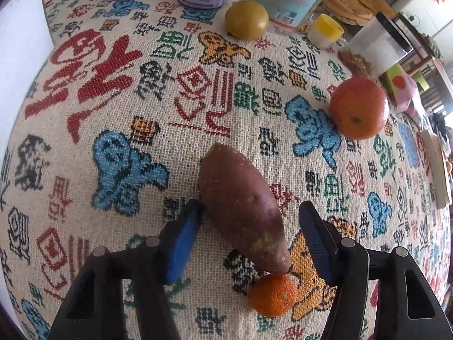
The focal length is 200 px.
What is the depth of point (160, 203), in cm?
11.6
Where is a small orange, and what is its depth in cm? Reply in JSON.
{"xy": [273, 295], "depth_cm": 9.8}
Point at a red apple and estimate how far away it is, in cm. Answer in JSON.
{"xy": [357, 107], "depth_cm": 16.5}
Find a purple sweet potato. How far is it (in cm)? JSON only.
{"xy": [243, 203], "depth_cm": 10.2}
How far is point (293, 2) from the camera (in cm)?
18.4
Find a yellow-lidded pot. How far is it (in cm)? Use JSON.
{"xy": [326, 30], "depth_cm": 23.7}
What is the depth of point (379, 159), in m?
0.226
